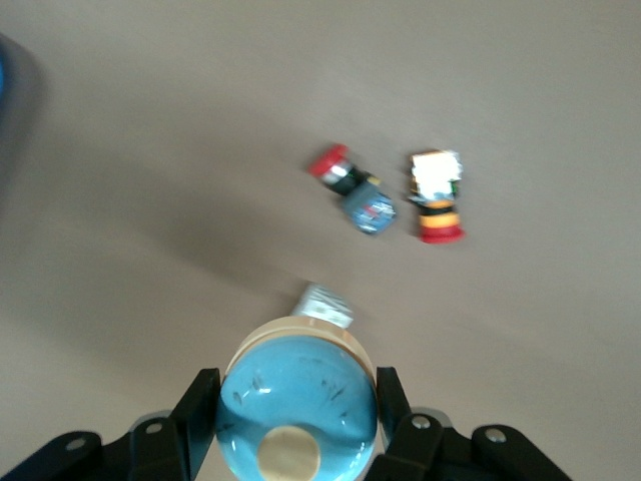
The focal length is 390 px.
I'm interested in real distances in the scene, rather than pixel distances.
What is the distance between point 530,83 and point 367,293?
0.233 metres

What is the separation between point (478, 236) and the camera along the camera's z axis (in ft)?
1.190

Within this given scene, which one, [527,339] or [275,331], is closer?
[275,331]

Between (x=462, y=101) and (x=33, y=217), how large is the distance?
16.05 inches

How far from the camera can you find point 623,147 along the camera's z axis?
339 millimetres

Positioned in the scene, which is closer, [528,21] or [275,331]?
[275,331]

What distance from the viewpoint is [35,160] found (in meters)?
0.350

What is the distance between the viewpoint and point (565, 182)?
0.348 meters

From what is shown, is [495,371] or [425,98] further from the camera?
[495,371]

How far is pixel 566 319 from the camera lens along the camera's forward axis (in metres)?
0.383

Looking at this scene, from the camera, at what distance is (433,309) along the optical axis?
38.2 centimetres

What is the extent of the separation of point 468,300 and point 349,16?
278mm

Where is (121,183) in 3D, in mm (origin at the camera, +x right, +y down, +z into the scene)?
(-185, -53, 354)

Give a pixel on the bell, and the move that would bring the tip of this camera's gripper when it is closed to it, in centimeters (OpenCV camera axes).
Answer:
(297,402), offset (0.3, -0.8, -3.9)

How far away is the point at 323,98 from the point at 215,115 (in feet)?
0.310

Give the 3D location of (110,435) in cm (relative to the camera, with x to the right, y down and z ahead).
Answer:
(-23.6, 21.5, 42.7)

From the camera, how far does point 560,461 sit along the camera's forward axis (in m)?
0.427

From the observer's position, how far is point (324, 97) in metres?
0.332
